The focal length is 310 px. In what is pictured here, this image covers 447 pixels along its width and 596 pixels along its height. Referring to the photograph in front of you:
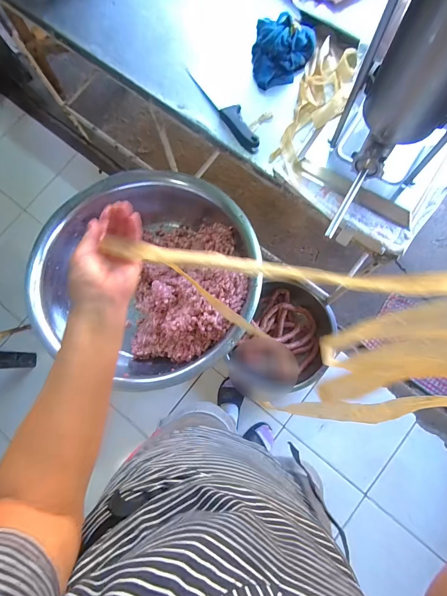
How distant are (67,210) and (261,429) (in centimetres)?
102.1

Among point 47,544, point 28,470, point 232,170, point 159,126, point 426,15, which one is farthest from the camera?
point 232,170

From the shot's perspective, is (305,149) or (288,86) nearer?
(305,149)

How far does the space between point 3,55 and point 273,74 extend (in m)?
1.581

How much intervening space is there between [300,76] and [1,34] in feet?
5.353

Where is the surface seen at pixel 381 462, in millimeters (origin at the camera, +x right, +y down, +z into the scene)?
(624, 651, 1164)

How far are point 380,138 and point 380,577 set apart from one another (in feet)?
4.571

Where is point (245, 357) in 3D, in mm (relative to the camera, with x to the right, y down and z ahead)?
(95, 252, 1274)

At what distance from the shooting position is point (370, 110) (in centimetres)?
60.6

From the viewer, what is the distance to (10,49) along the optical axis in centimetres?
159.4

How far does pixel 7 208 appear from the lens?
64.60 inches

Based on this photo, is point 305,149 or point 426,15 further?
point 305,149

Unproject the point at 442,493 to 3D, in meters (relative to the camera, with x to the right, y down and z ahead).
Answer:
(0.832, 0.742, 1.110)

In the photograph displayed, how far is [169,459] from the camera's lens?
0.415 m

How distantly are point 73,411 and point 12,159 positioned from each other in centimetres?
180.2

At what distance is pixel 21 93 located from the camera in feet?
5.514

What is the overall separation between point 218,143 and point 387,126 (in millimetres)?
385

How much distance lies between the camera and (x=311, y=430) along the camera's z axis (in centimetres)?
123.0

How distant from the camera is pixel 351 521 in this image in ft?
3.666

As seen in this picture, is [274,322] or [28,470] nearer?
[28,470]

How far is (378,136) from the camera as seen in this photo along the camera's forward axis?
0.623 m

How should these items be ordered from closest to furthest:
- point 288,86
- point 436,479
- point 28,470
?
1. point 28,470
2. point 288,86
3. point 436,479

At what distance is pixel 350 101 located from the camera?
60.2cm
